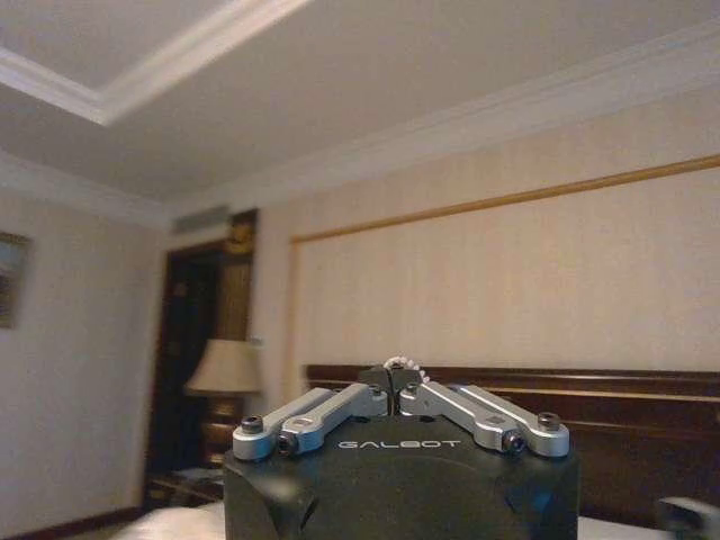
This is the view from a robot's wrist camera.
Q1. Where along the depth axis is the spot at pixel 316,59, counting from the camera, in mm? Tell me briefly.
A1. The depth of the spot at pixel 316,59 is 1960 mm.

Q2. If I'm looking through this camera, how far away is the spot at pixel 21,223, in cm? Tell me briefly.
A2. In this image, the depth of the spot at pixel 21,223 is roughly 301.2 cm.

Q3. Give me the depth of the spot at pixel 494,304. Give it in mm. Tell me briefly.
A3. The spot at pixel 494,304 sits 2049 mm from the camera.

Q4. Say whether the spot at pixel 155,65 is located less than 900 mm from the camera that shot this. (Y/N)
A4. N.

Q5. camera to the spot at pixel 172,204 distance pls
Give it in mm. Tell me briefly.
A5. The spot at pixel 172,204 sits 3808 mm from the camera.

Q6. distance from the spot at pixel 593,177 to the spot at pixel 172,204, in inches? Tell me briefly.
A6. The spot at pixel 593,177 and the spot at pixel 172,204 are 128.1 in apart.

